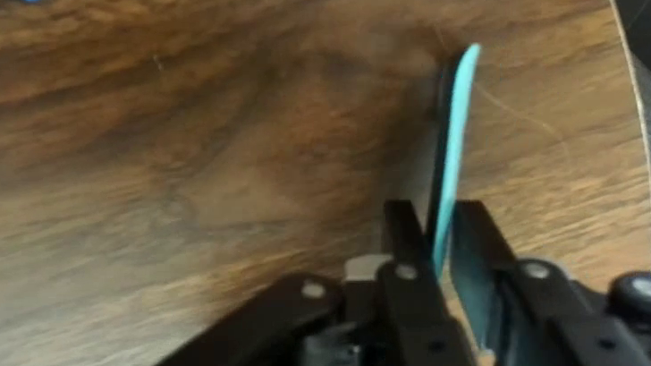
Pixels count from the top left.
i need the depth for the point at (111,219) 15.8 cm.
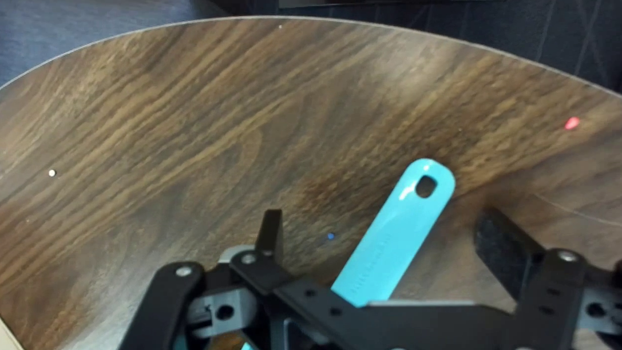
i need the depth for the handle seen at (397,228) 16.8 cm.
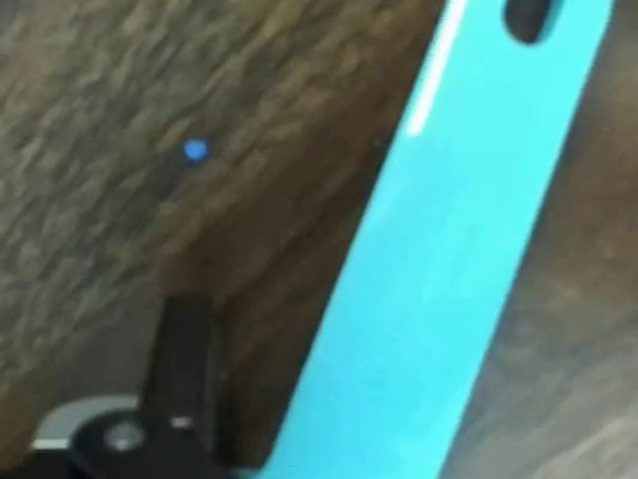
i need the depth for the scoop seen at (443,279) 15.6 cm.
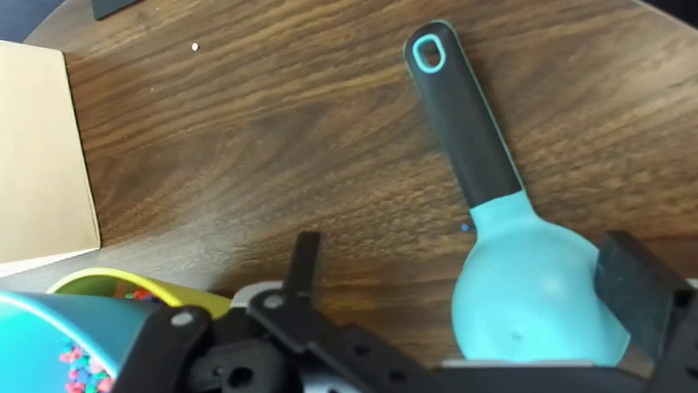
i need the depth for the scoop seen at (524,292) 17.5 cm.
